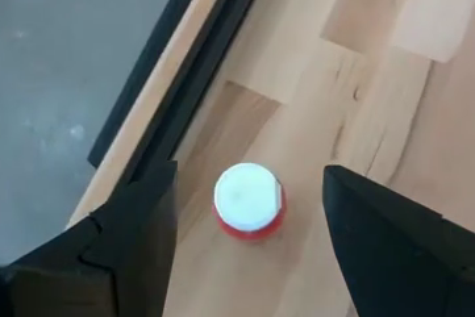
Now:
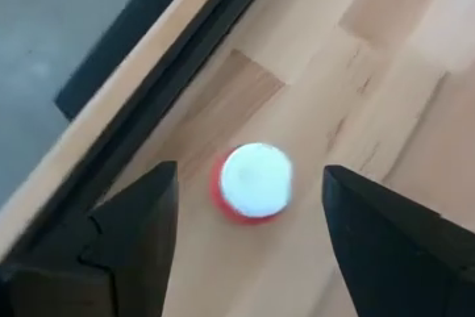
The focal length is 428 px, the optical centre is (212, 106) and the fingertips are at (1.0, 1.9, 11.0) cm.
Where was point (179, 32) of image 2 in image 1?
[176, 70]
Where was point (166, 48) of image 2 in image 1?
[168, 85]
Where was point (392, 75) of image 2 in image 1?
[381, 75]
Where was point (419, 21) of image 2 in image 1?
[397, 18]
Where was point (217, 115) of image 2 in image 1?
[223, 144]
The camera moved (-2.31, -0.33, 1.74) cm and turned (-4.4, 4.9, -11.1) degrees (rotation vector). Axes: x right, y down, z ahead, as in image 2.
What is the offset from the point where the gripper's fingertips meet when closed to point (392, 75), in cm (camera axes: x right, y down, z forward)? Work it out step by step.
Match in image 1: (381, 75)
Lens distortion: small
With the camera's turn undone = (381, 75) rotated by (4.4, -4.9, 11.1) degrees = (347, 72)
Shift in x = 347 - 392 = -45 px
Pixels from centre = 347 - 212 = 135 px
Depth = (focal length × move right - pixels from centre × move ahead) / shift = (428 × (-2.31) - 135 × 1.74) / (-45) = (-988.68 - 234.9) / (-45) = -1223.58 / (-45) = 27.2 cm
Right of the camera = (x - centre x) × depth / focal length = (392 - 212) × 27.2 / 428 = 11.4 cm
Down from the camera = (y - centre y) × depth / focal length = (75 - 106) × 27.2 / 428 = -2.0 cm
Offset = (right, down, depth) - fingertips = (11.4, -2.0, 27.2) - (1.0, 1.9, 11.0) = (10.4, -3.9, 16.2) cm
Between the fingers? no
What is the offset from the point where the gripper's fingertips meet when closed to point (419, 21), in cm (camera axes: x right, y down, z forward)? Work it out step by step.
Match in image 1: (397, 18)
Lens distortion: small
With the camera's turn undone = (397, 18) rotated by (4.4, -4.9, 11.1) degrees = (374, 20)
Shift in x = 374 - 419 = -45 px
Pixels from centre = 374 - 212 = 162 px
Depth = (focal length × move right - pixels from centre × move ahead) / shift = (428 × (-2.31) - 162 × 1.74) / (-45) = (-988.68 - 281.88) / (-45) = -1270.56 / (-45) = 28.2 cm
Right of the camera = (x - centre x) × depth / focal length = (419 - 212) × 28.2 / 428 = 13.6 cm
Down from the camera = (y - centre y) × depth / focal length = (21 - 106) × 28.2 / 428 = -5.6 cm
Offset = (right, down, depth) - fingertips = (13.6, -5.6, 28.2) - (1.0, 1.9, 11.0) = (12.6, -7.5, 17.2) cm
Between the fingers? no
